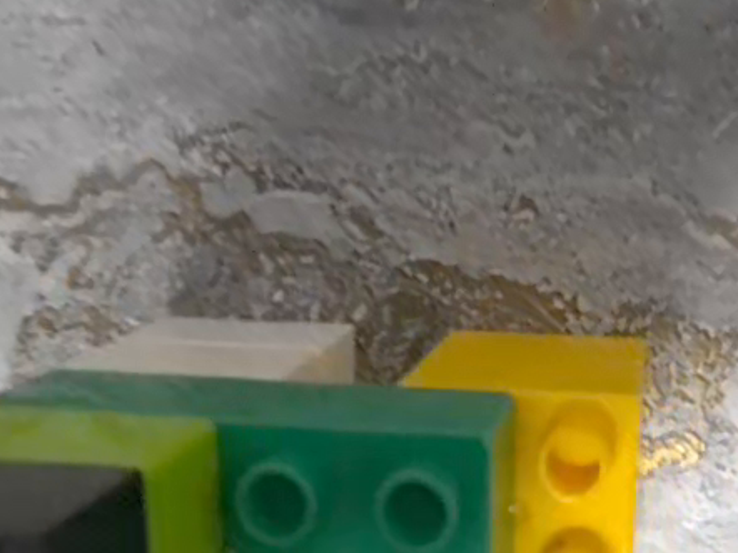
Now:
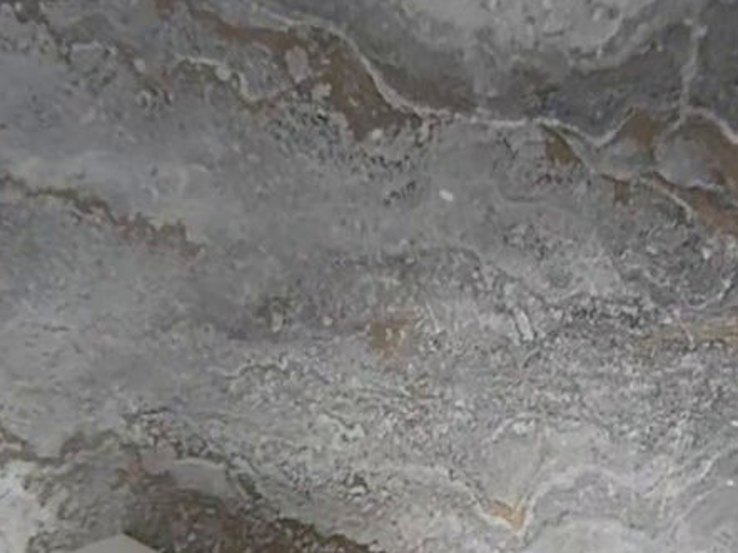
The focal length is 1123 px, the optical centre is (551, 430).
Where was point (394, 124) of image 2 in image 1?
out of view
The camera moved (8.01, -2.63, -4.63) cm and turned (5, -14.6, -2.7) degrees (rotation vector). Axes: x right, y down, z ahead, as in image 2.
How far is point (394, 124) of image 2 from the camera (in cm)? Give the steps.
Match in image 1: out of view, so can't triangulate
Depth by eye ≈ 20.6 cm
